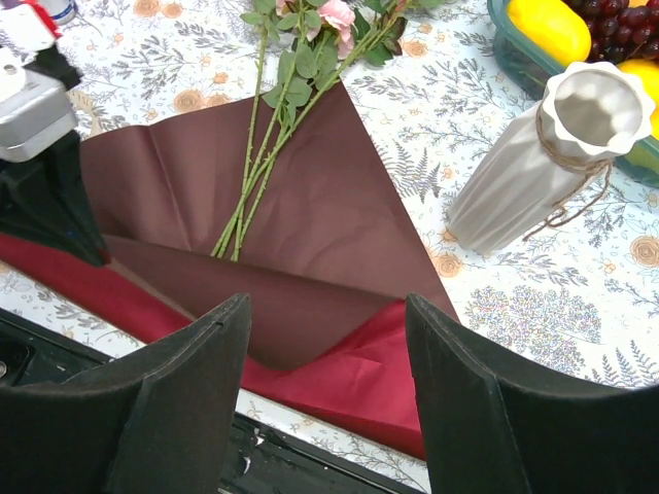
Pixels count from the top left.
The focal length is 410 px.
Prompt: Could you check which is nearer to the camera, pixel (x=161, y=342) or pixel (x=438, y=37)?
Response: Should be pixel (x=161, y=342).

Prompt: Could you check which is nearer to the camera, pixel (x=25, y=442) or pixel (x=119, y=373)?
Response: Should be pixel (x=25, y=442).

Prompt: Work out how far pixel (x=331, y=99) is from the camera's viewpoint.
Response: I'd estimate 537 millimeters.

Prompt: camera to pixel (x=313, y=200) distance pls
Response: Somewhere near 504 millimeters.

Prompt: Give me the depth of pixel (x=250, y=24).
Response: Maybe 540 millimeters.

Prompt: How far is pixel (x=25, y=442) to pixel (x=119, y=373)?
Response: My estimate is 32 millimeters.

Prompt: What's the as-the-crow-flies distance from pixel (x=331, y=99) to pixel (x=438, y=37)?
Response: I get 181 millimeters.

